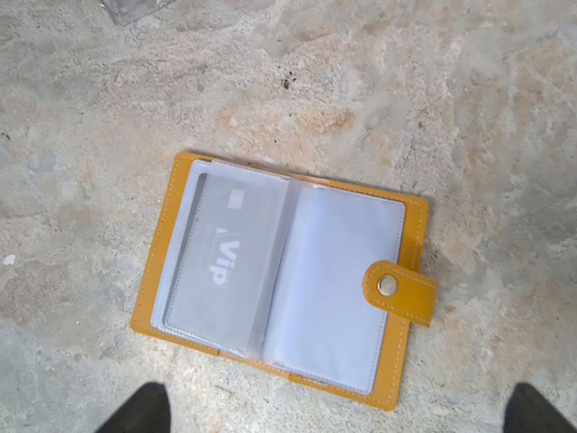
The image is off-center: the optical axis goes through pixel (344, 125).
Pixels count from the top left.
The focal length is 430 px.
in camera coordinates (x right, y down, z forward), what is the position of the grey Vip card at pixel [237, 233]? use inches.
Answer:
(-2.1, 1.5, 9.9)
